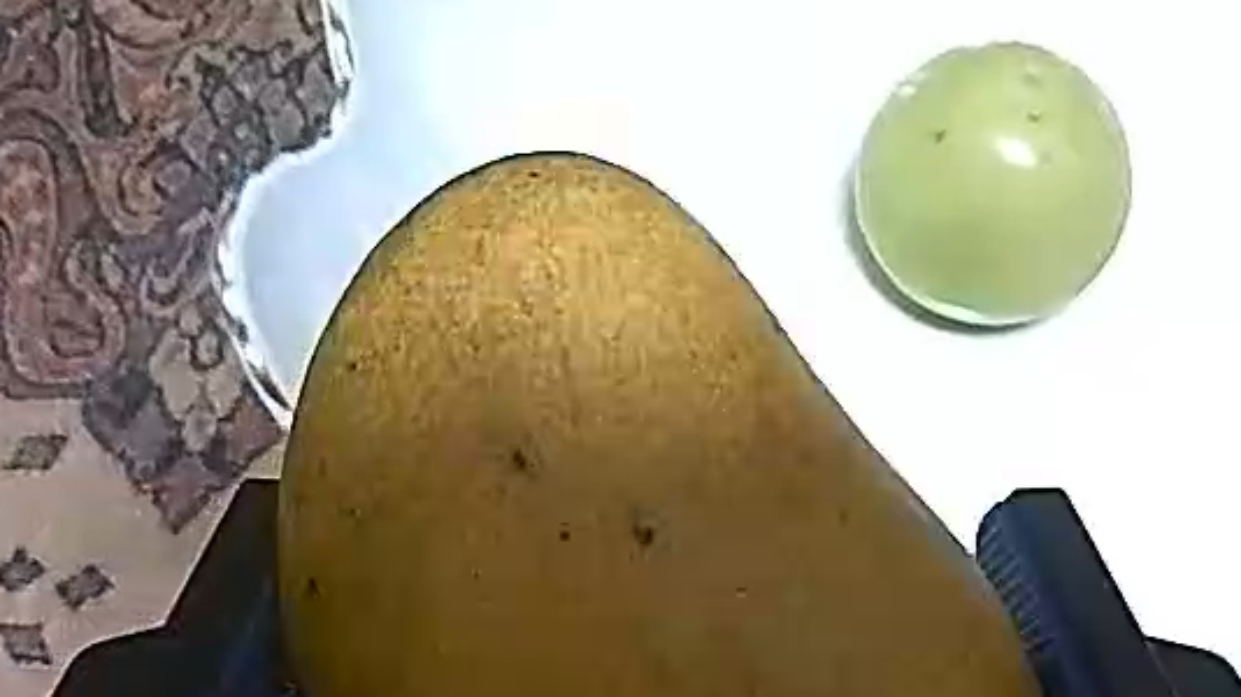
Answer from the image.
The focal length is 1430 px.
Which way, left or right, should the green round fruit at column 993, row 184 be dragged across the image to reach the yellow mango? Left
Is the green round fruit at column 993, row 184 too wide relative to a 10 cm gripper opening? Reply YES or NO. NO
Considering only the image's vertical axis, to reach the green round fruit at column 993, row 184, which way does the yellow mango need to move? Up
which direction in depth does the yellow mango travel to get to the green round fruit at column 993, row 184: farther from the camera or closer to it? Farther
